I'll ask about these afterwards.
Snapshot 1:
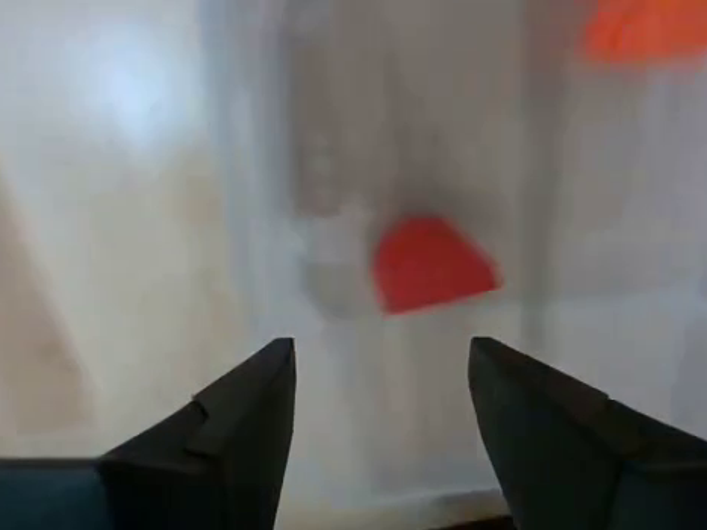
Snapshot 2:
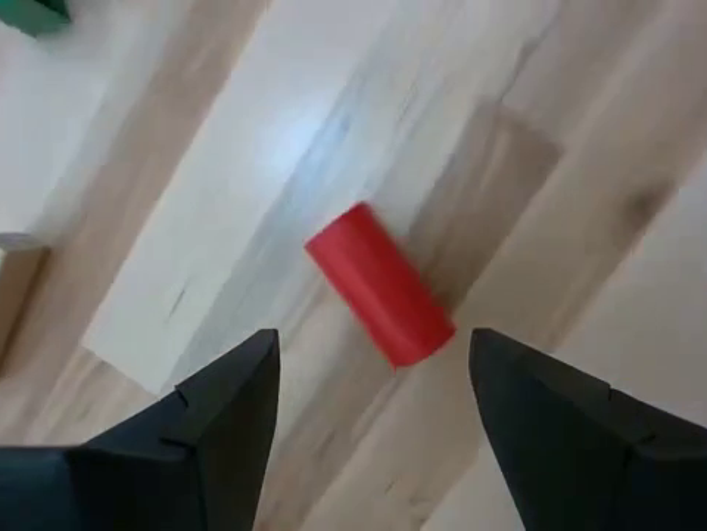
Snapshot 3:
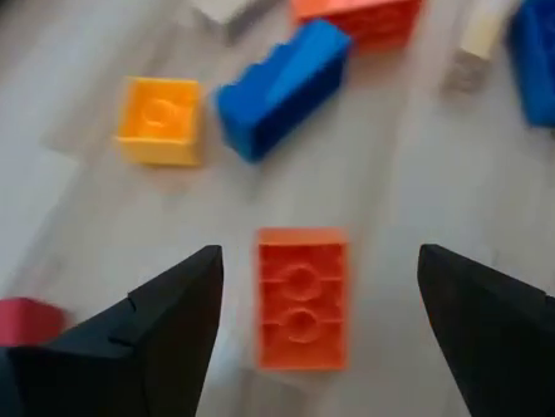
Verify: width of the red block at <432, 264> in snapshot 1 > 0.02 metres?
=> yes
